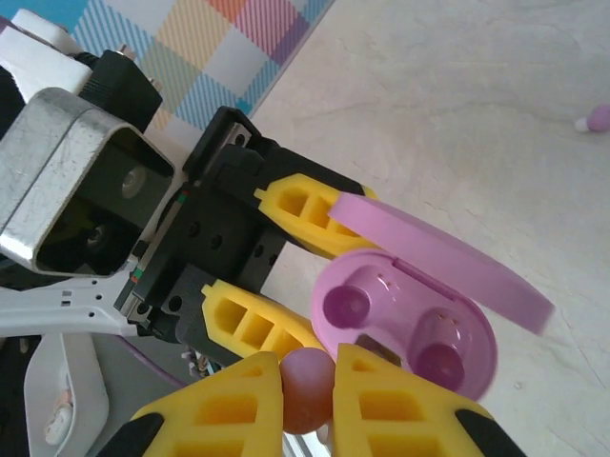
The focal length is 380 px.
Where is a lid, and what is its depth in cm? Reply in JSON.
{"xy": [443, 257], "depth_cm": 8.1}
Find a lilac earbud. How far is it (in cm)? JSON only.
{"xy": [598, 121], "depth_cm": 30.1}
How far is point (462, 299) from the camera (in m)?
0.108
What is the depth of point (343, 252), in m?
0.136
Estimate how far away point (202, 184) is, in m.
0.145
